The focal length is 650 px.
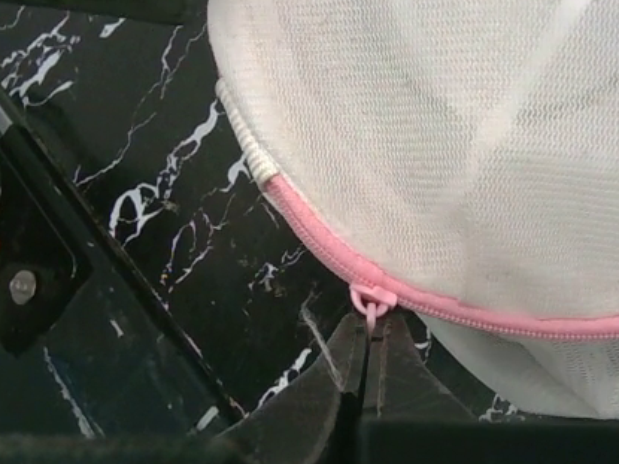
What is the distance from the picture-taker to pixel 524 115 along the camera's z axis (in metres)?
0.123

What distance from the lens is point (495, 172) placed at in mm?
125

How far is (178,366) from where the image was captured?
0.327 metres

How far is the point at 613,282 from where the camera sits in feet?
0.397

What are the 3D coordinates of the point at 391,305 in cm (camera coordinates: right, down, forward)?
(1.7, 1.5, 13.3)

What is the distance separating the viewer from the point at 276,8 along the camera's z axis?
5.56 inches

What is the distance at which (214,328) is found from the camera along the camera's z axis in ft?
1.038

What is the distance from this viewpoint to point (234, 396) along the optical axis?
0.994ft

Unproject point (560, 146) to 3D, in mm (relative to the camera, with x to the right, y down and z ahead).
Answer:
(49, -17, 121)

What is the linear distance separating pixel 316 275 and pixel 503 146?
176 millimetres

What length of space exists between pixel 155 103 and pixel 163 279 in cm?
9.8

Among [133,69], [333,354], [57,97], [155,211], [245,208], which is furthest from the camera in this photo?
[57,97]

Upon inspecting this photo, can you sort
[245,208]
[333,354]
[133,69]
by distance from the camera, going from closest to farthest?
[333,354]
[245,208]
[133,69]

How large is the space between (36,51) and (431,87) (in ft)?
1.209

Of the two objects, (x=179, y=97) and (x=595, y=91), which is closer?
(x=595, y=91)

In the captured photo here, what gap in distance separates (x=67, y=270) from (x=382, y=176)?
0.919 feet

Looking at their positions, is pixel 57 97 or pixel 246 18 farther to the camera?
pixel 57 97

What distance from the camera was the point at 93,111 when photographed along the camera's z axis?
39.4 centimetres

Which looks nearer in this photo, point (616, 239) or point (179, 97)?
point (616, 239)

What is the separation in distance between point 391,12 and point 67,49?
0.333 metres

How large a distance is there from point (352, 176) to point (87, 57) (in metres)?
0.317

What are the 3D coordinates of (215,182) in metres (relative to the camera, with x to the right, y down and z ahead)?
(-0.045, -0.024, 0.335)

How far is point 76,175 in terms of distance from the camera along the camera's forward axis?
15.36 inches
